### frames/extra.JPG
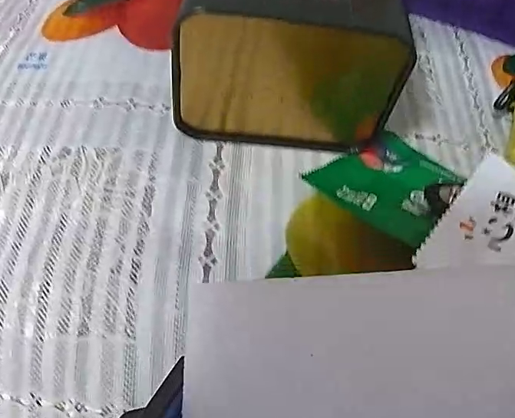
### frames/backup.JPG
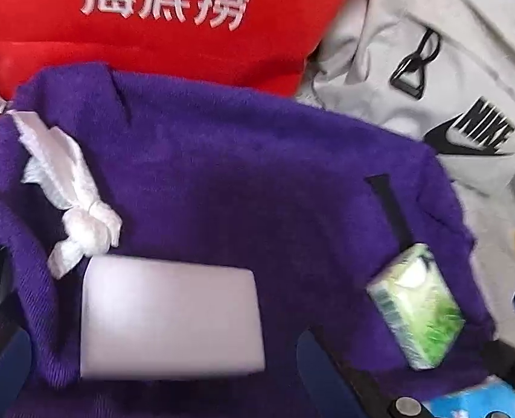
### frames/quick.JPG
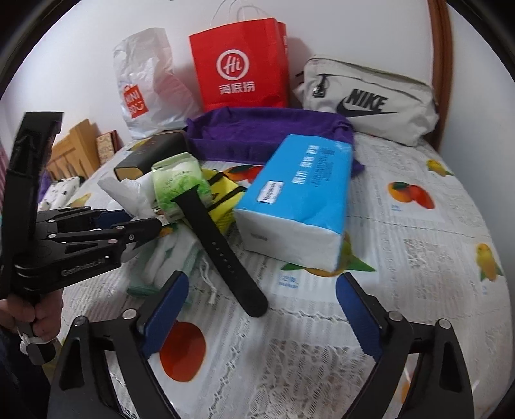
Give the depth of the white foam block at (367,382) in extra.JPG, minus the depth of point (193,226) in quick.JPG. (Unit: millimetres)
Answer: -84mm
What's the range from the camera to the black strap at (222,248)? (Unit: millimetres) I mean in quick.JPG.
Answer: 172mm
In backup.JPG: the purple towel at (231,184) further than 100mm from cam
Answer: yes
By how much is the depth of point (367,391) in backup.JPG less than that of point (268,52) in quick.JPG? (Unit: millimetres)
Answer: 254mm
